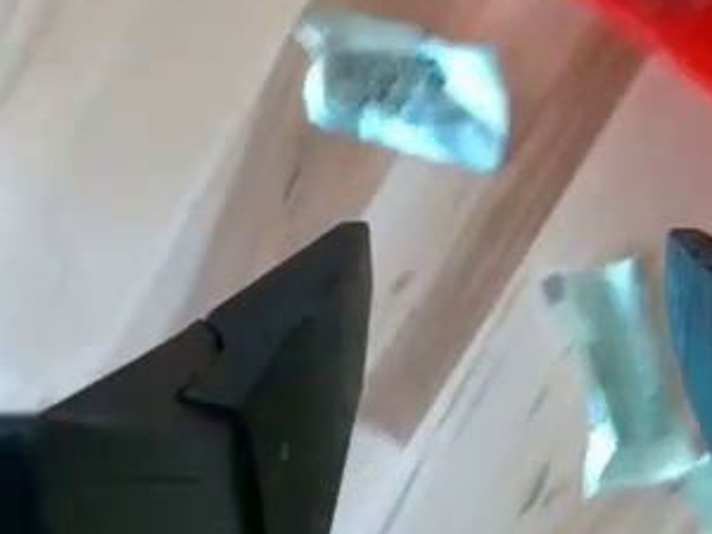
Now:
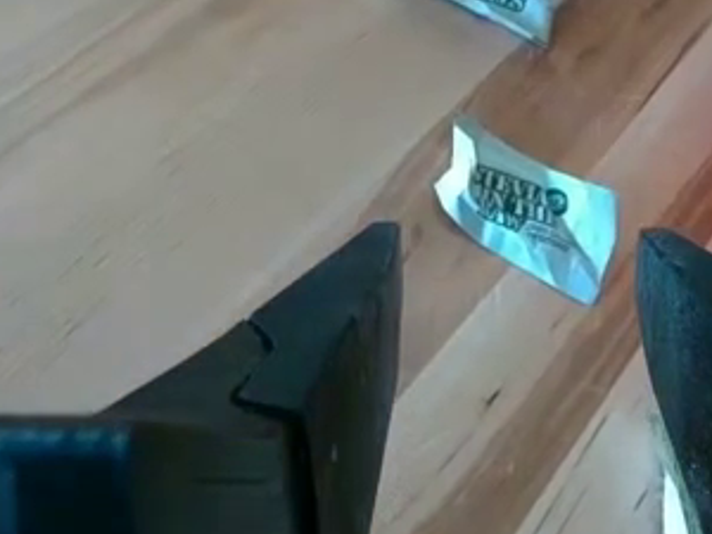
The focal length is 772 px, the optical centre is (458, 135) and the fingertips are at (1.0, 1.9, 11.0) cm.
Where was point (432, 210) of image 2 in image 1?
[305, 122]
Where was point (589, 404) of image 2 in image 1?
[505, 269]
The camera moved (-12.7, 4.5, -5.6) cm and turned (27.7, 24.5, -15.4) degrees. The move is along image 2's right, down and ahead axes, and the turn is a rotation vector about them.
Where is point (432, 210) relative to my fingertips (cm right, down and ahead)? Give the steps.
Match in image 1: (305, 122)
Lens distortion: small
Corrected for the turn = (305, 122) rotated by (-27.7, -24.5, 15.4) degrees = (-194, 454)
Disparity in x = -194 - 432 = -626 px
Pixels from centre = -194 - 458 = -652 px
Depth = (focal length * move right - pixels from centre * move ahead) / disparity = (772 * (-12.7) - (-652) * (-5.6)) / (-626) = (-9804.4 - 3651.2) / (-626) = -13455.6 / (-626) = 21.5 cm
Right of the camera = (x - centre x) * depth / focal length = (432 - 458) * 21.5 / 772 = -0.7 cm
Down from the camera = (y - centre y) * depth / focal length = (210 - 135) * 21.5 / 772 = 2.1 cm
Offset = (right, down, depth) - fingertips = (-0.7, 2.1, 21.5) - (1.0, 1.9, 11.0) = (-1.7, 0.2, 10.5) cm
If I closed now, would that point be between the fingertips? no
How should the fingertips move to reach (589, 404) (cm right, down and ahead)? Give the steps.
Match in image 1: (505, 269)
Lens distortion: small
Corrected for the turn = (505, 269) rotated by (-27.7, -24.5, 15.4) degrees = (7, 723)
Disparity in x = 7 - 589 = -582 px
Pixels from centre = 7 - 458 = -451 px
Depth = (focal length * move right - pixels from centre * move ahead) / disparity = (772 * (-12.7) - (-451) * (-5.6)) / (-582) = (-9804.4 - 2525.6) / (-582) = -12330 / (-582) = 21.2 cm
Right of the camera = (x - centre x) * depth / focal length = (589 - 458) * 21.2 / 772 = 3.6 cm
Down from the camera = (y - centre y) * depth / focal length = (404 - 135) * 21.2 / 772 = 7.4 cm
Offset = (right, down, depth) - fingertips = (3.6, 7.4, 21.2) - (1.0, 1.9, 11.0) = (2.6, 5.5, 10.2) cm
If I closed now, would that point be between the fingertips? no
